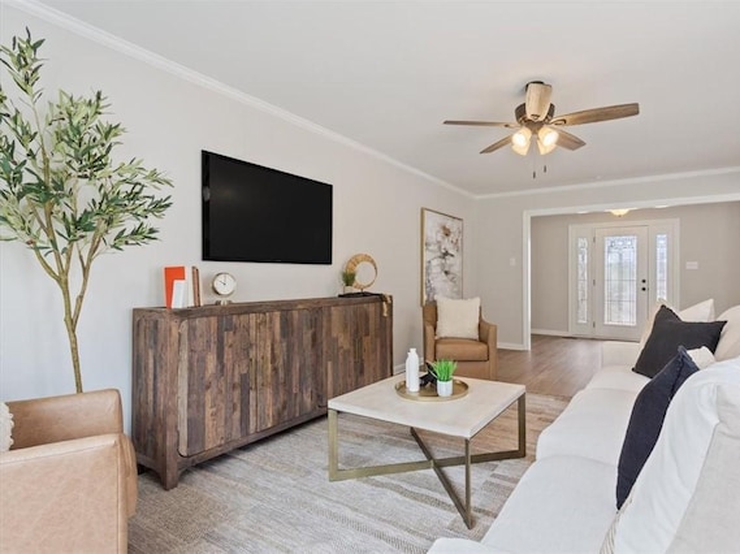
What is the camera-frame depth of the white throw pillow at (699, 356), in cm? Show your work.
Edges: (693, 349), (706, 367)
Actual span parallel to the image plane ~ 10.3 cm
Apparent span = sqrt((706 - 693)**2 + (367 - 349)**2) = 22 px
Focal length ~ 410 px
Depth = focal length * actual span / apparent span = 410 * 10.3 / 22 = 192.0 cm
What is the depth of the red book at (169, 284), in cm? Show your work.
Edges: (168, 266), (170, 308)
Actual span parallel to the image plane ~ 23.2 cm
Apparent span = sqrt((170 - 168)**2 + (308 - 266)**2) = 42 px
Depth = focal length * actual span / apparent span = 410 * 23.2 / 42 = 226.5 cm
